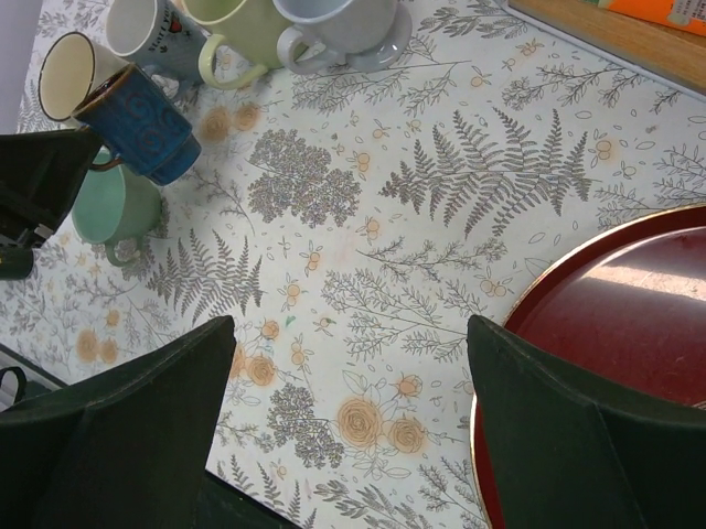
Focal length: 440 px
If the handle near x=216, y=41 tows the white mug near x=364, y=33 behind it, which way is the pair heading in the image, right or left?
left
After swapping the white mug with the handle, is the handle on the left or right side of the white mug, as seen by the camera?
right
